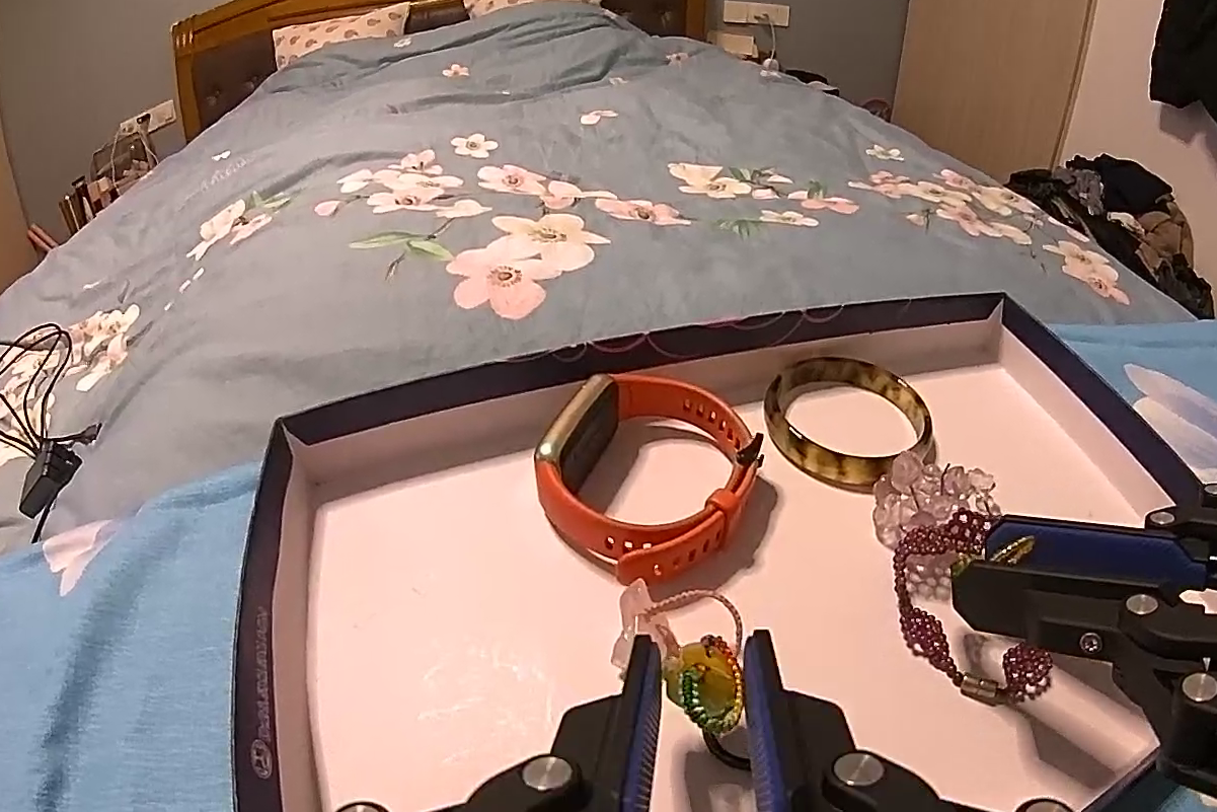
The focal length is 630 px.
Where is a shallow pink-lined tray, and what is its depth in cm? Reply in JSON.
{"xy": [419, 637], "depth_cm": 15.5}
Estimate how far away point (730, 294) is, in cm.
41.7
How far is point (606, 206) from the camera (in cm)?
53.1
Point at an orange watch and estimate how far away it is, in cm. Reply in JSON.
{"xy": [650, 555], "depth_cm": 16.1}
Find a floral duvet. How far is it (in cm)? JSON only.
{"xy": [537, 174], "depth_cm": 61.7}
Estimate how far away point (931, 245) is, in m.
0.565
